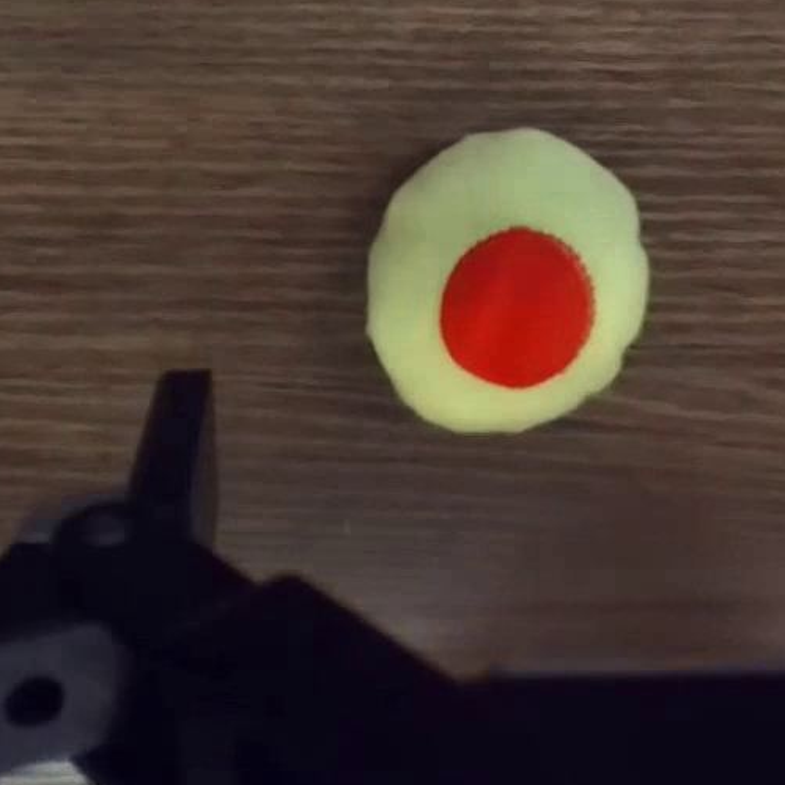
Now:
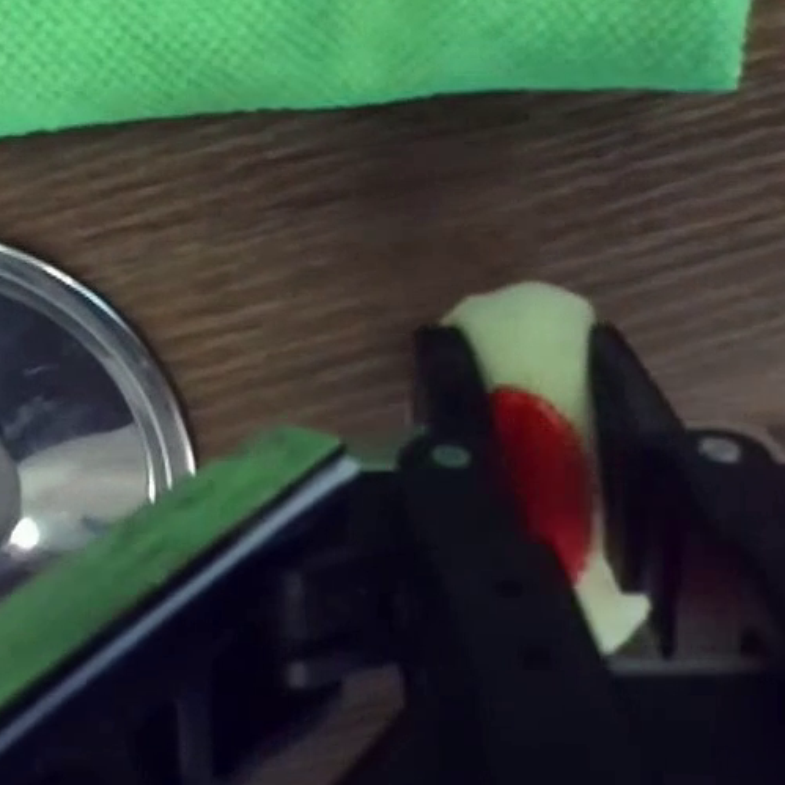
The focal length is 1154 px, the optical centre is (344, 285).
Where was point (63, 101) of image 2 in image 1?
out of view
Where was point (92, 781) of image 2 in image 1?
on the gripper
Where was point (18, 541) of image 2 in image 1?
out of view
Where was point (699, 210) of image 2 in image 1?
out of view
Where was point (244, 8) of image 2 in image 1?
out of view
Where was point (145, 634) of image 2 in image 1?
on the gripper
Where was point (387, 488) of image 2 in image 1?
on the gripper
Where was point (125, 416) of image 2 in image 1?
out of view
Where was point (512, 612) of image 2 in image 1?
on the gripper
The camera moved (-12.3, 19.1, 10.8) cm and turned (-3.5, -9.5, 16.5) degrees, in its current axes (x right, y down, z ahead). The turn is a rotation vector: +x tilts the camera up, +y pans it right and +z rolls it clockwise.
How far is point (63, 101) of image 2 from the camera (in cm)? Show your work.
In image 1: out of view, so can't triangulate
Estimated depth: about 16.5 cm
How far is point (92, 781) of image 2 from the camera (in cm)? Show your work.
In image 1: it moves with the camera, so can't triangulate
Estimated depth: about 9.2 cm
